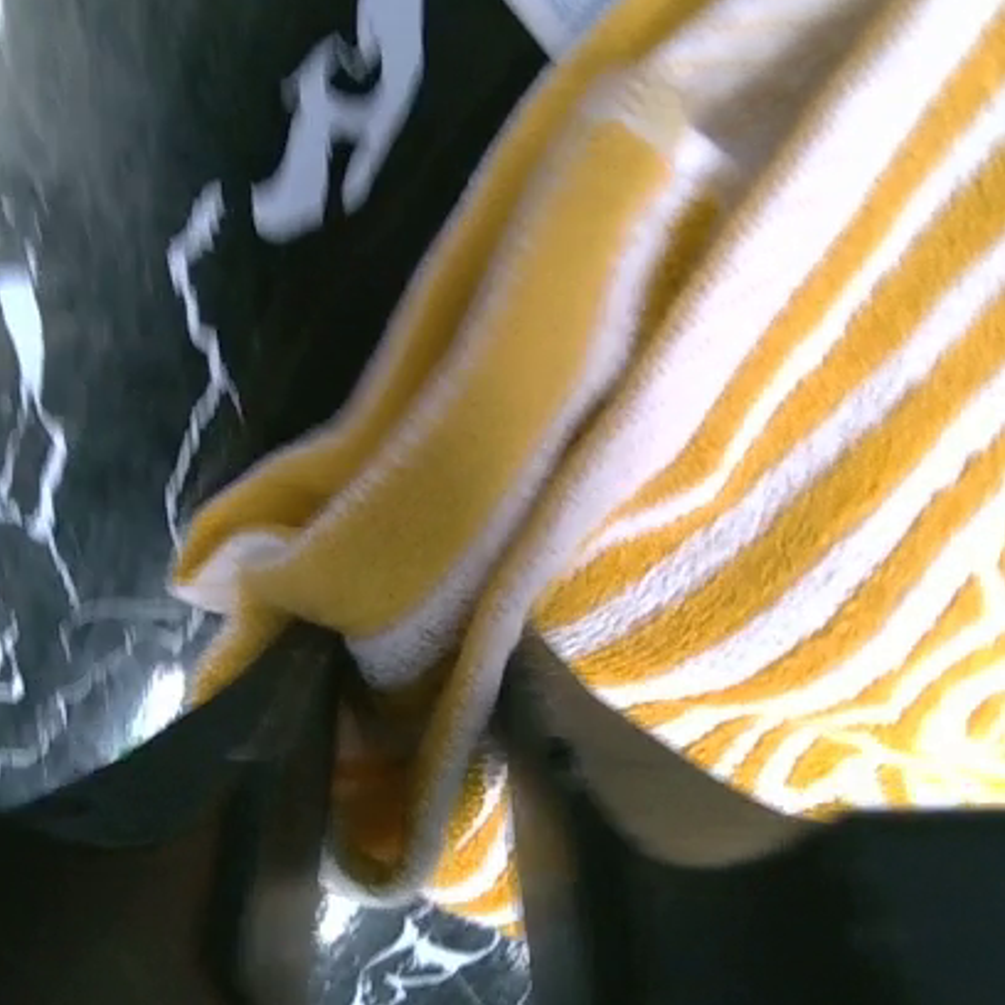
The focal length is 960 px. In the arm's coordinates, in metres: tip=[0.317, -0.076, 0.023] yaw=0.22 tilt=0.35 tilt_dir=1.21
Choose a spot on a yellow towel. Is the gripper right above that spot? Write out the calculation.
Yellow towel: at (787, 385)
Where the gripper would land: (419, 641)
Offset right in the picture ≈ 0.049 m
Offset up in the picture ≈ 0.041 m
Picture right, in the arm's axes = (cos(yaw), sin(yaw)) = (cos(0.22), sin(0.22)) = (0.976, 0.218)
Picture up, in the arm's axes = (-sin(yaw), cos(yaw)) = (-0.218, 0.976)
Move = offset right × picture right + offset up × picture up = 0.049 × (0.976, 0.218) + 0.041 × (-0.218, 0.976) = (0.039, 0.051) m
New position = tip + move = (0.317, -0.076) + (0.039, 0.051) = (0.356, -0.025) m
Distance to move = √(0.039² + 0.051²) = 0.064 m
Lined up (within 0.02 m)? 0.064 ≥ 0.02, so no
